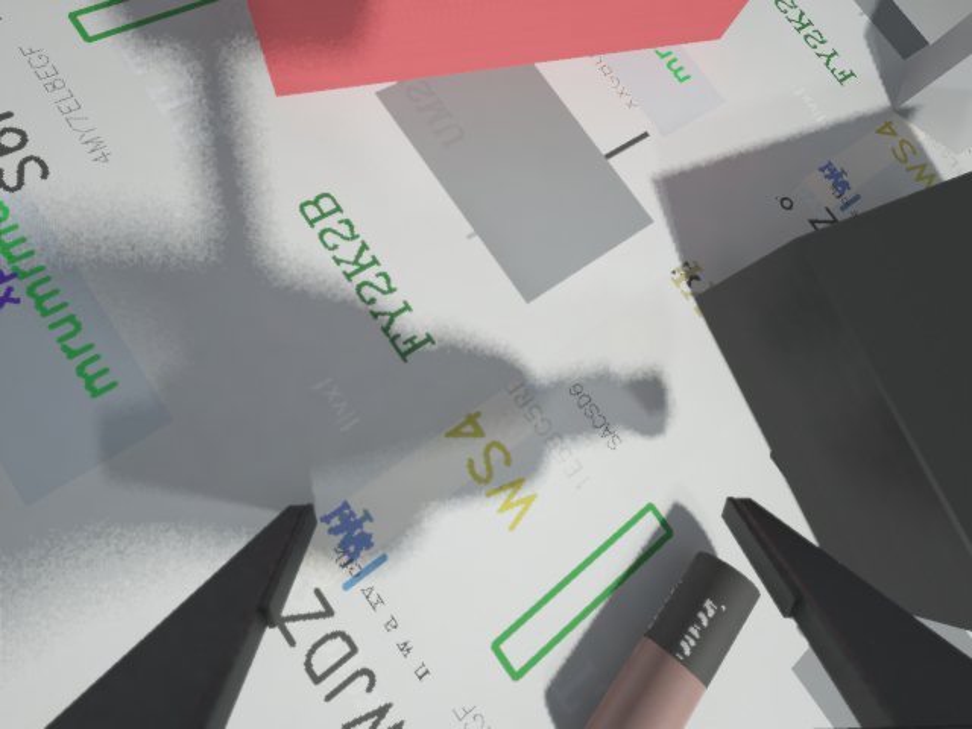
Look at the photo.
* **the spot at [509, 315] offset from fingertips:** 0.1 cm left; 3.5 cm up; 4.9 cm forward
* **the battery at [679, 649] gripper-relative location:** 4.0 cm right; 3.0 cm down; 1.9 cm back
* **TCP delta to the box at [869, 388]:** 8.8 cm right; 3.0 cm up; 1.0 cm forward
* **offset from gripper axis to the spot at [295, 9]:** 6.0 cm left; 11.7 cm up
